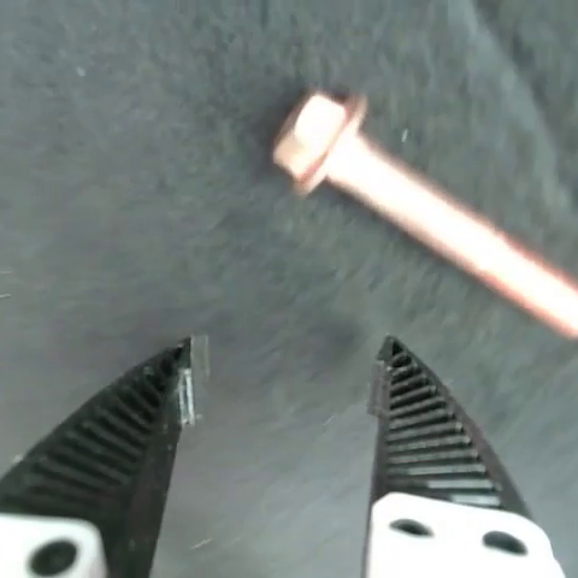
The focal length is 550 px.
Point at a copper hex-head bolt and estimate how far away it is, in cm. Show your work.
Pixel: (322, 145)
Opposite edges: (293, 113), (532, 315)
Size in the image = √((532 - 293)² + (315 - 113)²) = 313 px
Physical size ≈ 6.8 cm
Depth = focal length · physical size / size in the image = 550 · 6.8 / 313 = 11.9 cm
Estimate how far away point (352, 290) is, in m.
0.13
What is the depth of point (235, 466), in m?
0.17
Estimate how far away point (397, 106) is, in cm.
10.7
